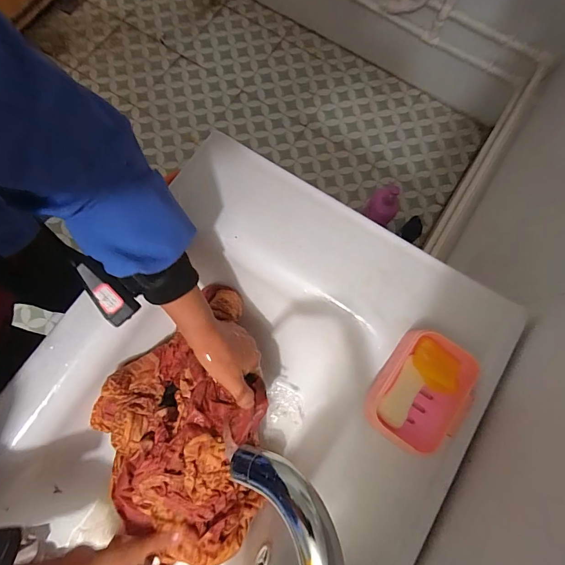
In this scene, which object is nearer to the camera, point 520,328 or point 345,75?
point 520,328

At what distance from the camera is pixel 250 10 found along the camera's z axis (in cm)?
134.1

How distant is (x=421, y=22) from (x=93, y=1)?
1.171 metres

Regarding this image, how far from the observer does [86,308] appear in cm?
42.2

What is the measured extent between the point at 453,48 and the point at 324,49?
1.538 ft

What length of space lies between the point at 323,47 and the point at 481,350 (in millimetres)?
1400

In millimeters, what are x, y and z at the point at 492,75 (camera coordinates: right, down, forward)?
(744, -737, 1281)

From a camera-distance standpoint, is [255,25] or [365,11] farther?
[255,25]

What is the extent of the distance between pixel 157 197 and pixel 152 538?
1.253 ft

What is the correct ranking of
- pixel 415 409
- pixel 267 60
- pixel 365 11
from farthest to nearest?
pixel 267 60, pixel 365 11, pixel 415 409

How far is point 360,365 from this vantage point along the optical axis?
17.88 inches

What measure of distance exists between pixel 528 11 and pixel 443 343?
125.9cm

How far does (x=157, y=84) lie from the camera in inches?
50.21

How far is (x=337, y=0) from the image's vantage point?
1202 mm

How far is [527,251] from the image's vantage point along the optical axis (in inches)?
42.30

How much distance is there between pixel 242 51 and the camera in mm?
1334

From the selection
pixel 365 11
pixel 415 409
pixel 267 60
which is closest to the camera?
pixel 415 409

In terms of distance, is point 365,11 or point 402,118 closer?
point 365,11

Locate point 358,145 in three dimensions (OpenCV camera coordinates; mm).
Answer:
(283, -511, 1336)

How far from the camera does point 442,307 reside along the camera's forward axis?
0.453 m

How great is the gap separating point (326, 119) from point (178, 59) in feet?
1.963

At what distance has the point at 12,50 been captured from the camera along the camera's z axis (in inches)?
8.02

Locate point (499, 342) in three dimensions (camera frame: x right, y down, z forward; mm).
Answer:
(252, 69, 435)
